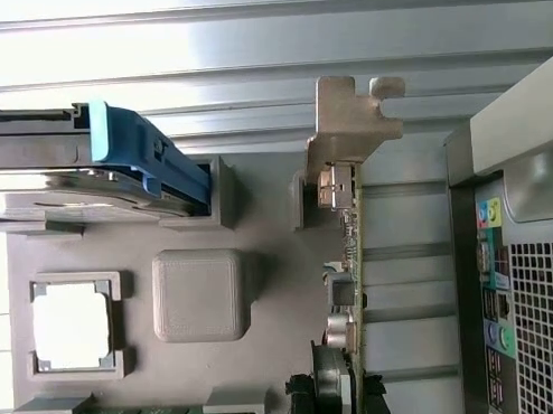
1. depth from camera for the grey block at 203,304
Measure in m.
That's 0.14 metres.
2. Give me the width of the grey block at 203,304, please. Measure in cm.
About 3 centimetres.
